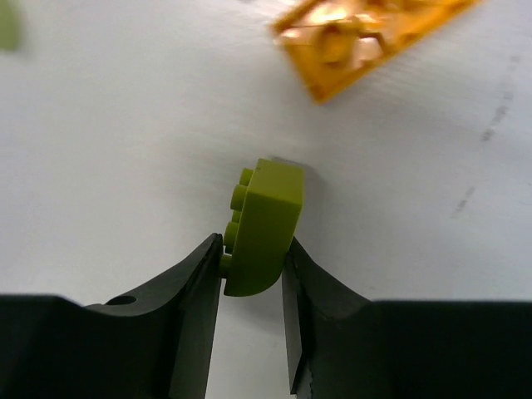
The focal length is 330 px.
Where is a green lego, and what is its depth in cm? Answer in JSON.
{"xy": [267, 201], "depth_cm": 11.3}
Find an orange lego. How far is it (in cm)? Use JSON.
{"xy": [335, 41], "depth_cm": 11.1}
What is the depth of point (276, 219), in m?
0.12
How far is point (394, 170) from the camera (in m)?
0.14
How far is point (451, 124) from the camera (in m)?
0.13
